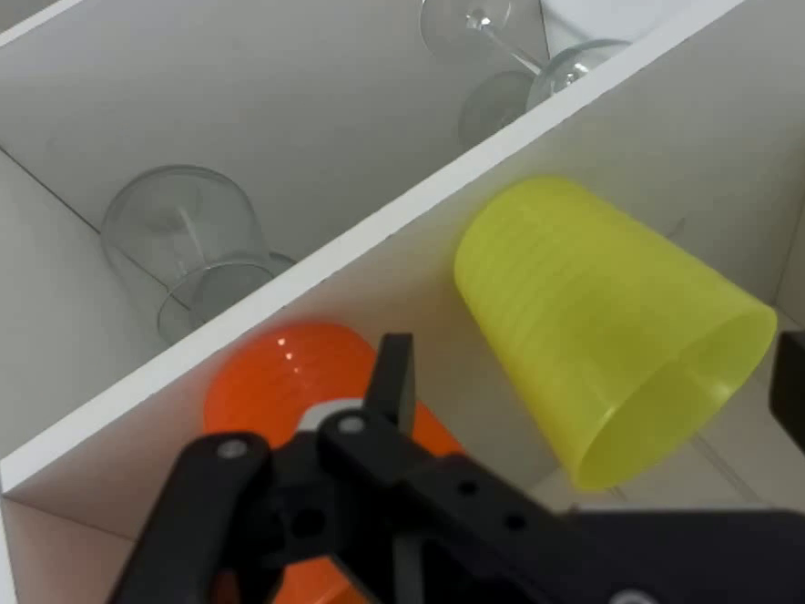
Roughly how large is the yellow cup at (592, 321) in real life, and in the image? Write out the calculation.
True span ≈ 10.0 cm
Endpoints: (477, 215), (702, 423)
Apparent span = √((702 - 477)² + (423 - 215)²) = 306 px
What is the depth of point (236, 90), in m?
0.420
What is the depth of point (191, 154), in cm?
43.1
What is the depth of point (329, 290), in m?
0.210
